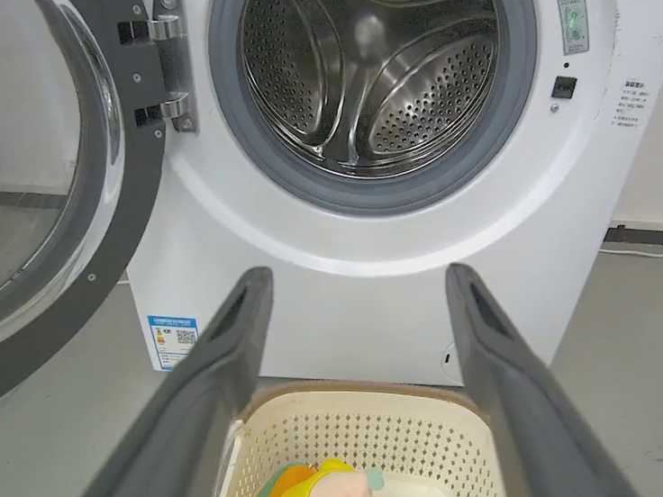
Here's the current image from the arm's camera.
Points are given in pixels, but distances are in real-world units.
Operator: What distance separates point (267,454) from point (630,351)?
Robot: 27.0 in
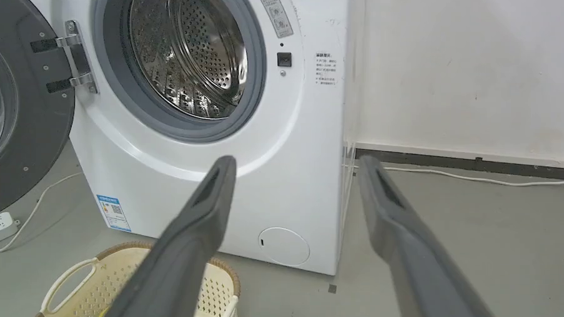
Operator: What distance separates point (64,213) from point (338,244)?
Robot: 33.3 in
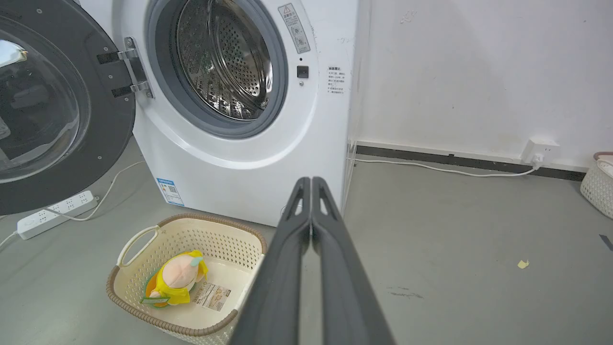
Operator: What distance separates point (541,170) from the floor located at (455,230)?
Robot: 21.0 in
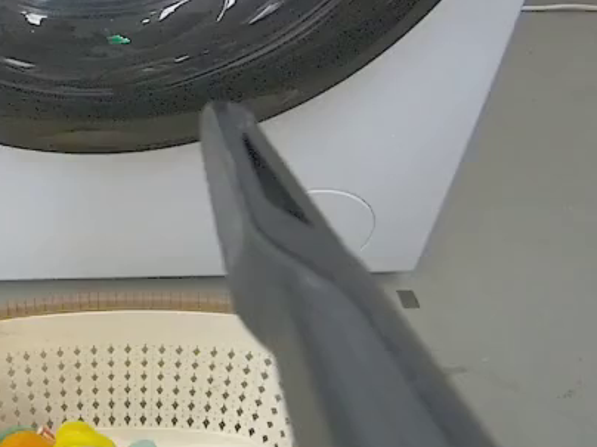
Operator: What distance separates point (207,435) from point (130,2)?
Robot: 13.9 in
